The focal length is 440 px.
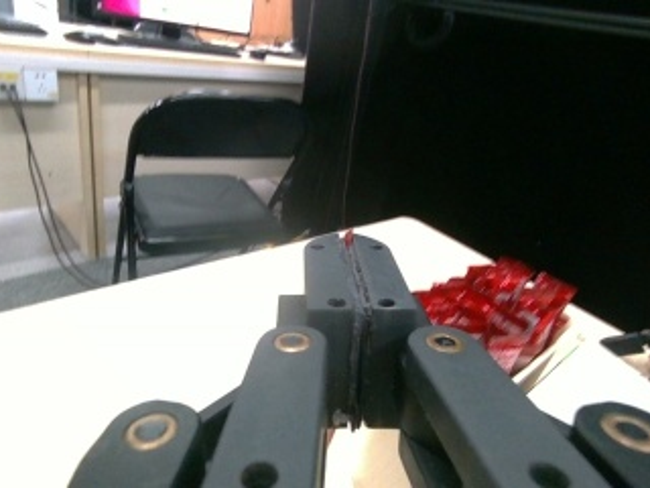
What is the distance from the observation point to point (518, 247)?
1399mm

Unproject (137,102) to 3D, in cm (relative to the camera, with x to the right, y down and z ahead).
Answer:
(-60.9, -45.7, 139.0)

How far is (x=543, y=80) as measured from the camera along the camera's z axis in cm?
128.2

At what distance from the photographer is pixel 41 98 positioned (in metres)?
1.164

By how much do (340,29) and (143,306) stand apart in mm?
1235

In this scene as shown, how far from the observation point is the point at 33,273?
4.588 ft

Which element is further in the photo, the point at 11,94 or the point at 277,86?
the point at 277,86

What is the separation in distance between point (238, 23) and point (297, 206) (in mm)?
808

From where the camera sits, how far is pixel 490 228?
1458mm

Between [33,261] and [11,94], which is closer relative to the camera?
[11,94]

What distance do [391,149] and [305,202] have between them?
1.268 feet

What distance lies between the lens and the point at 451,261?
0.682 metres

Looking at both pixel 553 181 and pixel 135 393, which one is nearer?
pixel 135 393

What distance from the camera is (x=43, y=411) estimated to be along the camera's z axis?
12.47 inches

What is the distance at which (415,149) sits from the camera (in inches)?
63.75

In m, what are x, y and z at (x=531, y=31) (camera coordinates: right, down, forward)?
(0.589, -0.610, 1.291)

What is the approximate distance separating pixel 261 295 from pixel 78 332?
0.190 m

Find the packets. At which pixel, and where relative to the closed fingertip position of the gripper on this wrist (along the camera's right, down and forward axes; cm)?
(502, 306), offset (11.2, 3.3, 17.8)
